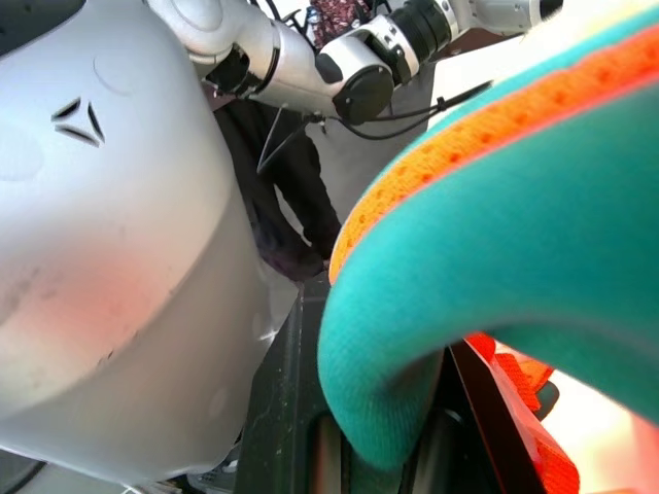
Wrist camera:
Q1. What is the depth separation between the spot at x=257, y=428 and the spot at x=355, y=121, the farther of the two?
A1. Roughly 31.5cm farther from the camera.

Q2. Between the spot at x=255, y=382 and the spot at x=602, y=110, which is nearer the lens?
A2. The spot at x=602, y=110 sits closer.

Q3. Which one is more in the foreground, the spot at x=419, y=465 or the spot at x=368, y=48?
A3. The spot at x=419, y=465 is nearer the lens.

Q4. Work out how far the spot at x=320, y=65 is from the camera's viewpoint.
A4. About 34.2cm.

